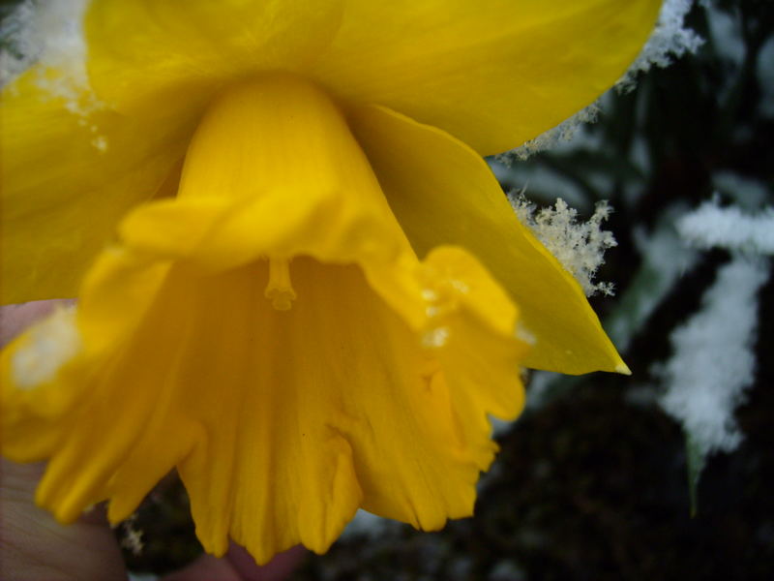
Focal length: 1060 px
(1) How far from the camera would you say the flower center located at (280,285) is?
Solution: 9.9 cm.
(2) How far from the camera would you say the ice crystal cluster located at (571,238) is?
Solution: 10.6 cm.
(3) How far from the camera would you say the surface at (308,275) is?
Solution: 10.7 cm.
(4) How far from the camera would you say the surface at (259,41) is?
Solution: 9.4 cm.
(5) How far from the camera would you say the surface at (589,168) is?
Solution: 15.9 cm.
